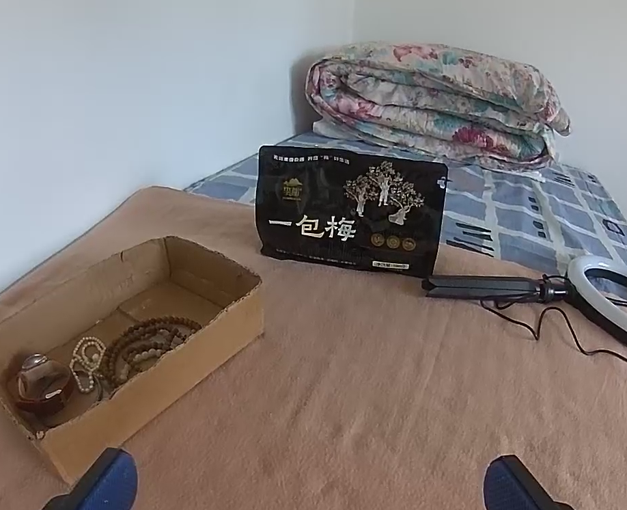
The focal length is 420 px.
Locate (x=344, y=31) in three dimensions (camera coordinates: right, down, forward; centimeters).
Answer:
(11.7, -85.5, 143.5)

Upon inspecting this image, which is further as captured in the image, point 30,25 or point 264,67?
point 264,67

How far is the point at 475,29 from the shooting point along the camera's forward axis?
1.33 m

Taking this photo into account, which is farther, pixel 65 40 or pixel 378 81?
pixel 378 81

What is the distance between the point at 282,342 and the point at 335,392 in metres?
0.08

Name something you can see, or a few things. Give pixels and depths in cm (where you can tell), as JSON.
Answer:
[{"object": "white bead string", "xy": [91, 360]}, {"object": "brown strap", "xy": [41, 388], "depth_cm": 31.1}, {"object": "black snack bag", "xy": [352, 210], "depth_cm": 52.4}, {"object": "folded floral quilt", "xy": [440, 102], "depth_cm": 107.9}, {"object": "shallow cardboard box", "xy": [193, 363], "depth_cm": 33.7}]

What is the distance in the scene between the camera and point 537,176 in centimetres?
109.7

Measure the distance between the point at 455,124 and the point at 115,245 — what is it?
925 millimetres

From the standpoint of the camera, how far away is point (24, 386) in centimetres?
30.4

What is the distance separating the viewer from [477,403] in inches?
13.82

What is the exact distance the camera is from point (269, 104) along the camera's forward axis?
3.599ft

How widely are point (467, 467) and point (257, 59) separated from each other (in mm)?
1002

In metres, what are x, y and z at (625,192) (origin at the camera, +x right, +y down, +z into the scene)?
(1.226, -0.309, 1.321)

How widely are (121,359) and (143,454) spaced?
117mm

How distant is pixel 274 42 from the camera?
1.03m

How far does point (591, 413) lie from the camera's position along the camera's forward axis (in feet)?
1.10

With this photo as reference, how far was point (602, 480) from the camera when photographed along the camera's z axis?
265mm

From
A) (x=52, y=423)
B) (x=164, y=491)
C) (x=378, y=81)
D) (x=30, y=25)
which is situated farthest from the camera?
(x=378, y=81)
